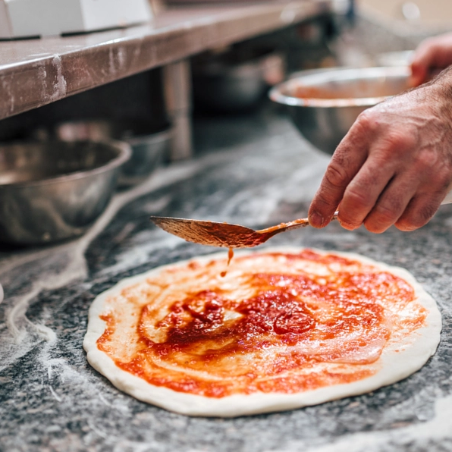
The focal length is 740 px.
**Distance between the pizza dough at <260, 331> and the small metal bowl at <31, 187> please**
~25.2 cm

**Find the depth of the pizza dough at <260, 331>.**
~59.7 cm

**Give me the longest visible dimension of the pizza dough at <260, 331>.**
~28.7 cm

